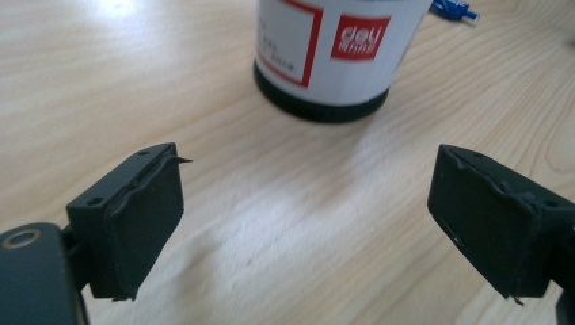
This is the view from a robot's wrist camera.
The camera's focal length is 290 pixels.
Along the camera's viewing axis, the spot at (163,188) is 3.2 inches out.
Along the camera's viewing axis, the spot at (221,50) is 7.3 inches out.
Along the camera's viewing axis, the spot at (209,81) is 6.7 inches out.
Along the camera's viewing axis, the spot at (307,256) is 4.7 inches out.
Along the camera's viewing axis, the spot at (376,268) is 4.7 inches out.
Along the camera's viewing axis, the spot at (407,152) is 6.1 inches out.
